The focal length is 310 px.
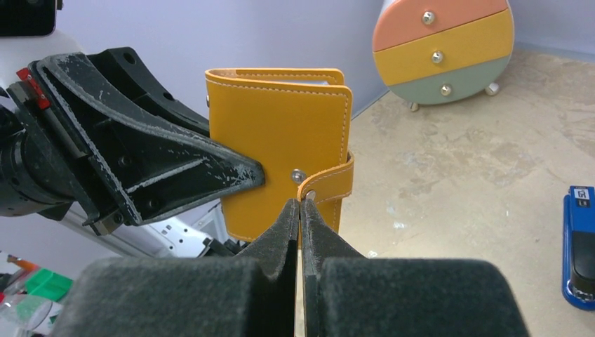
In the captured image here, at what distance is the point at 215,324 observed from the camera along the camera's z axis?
0.030 meters

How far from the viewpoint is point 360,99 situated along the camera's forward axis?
2.707ft

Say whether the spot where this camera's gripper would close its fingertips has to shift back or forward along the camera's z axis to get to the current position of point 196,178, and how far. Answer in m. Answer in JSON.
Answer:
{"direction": "forward", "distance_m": 0.026}

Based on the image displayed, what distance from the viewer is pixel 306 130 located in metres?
0.155

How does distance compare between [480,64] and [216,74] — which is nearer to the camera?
[216,74]

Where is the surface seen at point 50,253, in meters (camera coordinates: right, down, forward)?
(-0.715, 0.225, 0.852)

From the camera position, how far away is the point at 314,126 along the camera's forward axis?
153mm

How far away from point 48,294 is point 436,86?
1270 mm

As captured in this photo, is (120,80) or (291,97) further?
(120,80)

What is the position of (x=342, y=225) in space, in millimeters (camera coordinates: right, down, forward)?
(74, 98, 585)

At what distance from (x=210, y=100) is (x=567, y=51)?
0.718 m

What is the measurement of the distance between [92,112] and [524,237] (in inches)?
19.81

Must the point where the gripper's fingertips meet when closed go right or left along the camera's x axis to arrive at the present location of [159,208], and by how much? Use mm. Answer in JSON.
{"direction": "left", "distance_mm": 86}

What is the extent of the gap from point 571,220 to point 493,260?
10.3 cm

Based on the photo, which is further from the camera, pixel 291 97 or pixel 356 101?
pixel 356 101

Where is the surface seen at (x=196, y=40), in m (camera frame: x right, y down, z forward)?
(-0.215, -0.268, 0.609)

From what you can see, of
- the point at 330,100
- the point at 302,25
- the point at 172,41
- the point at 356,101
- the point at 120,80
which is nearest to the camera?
the point at 330,100

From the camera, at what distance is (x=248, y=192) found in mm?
178

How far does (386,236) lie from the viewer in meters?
0.521

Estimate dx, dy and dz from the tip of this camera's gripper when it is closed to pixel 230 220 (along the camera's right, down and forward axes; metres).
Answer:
(-0.044, 0.014, 0.040)

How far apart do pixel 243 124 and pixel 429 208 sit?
438mm

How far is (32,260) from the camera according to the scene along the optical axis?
87.1 centimetres

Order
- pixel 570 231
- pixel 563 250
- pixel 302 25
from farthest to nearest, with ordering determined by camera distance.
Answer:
pixel 302 25 → pixel 563 250 → pixel 570 231

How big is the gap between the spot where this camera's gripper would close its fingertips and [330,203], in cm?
2.3

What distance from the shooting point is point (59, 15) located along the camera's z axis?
1.685ft

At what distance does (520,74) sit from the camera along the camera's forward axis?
0.596 metres

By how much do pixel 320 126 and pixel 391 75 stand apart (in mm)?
511
